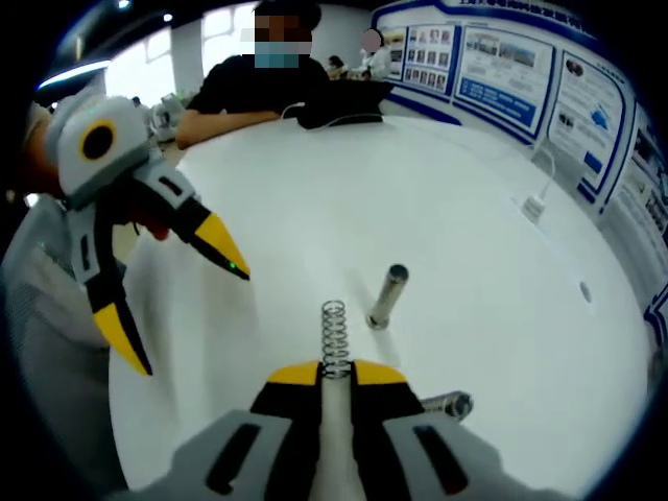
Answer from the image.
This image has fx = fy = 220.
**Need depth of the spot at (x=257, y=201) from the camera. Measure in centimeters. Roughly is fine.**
Approx. 24 cm.

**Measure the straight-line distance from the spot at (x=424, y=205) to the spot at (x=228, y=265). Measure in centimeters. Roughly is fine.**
Approx. 23 cm.

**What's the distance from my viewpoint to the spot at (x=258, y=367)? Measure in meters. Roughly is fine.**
Approx. 0.13 m.

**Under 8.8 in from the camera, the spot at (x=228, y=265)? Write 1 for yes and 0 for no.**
1

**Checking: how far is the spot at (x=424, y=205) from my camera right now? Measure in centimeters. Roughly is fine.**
Approx. 25 cm.

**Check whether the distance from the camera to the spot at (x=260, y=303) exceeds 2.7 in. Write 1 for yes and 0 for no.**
1

